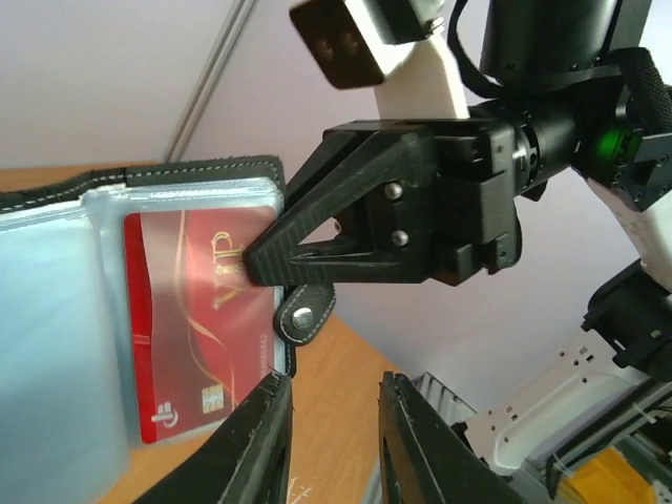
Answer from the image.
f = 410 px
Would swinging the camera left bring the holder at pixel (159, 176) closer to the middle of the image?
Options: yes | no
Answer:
yes
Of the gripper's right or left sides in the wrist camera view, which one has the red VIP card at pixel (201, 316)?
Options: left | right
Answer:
left
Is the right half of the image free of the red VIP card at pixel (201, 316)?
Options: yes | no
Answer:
yes
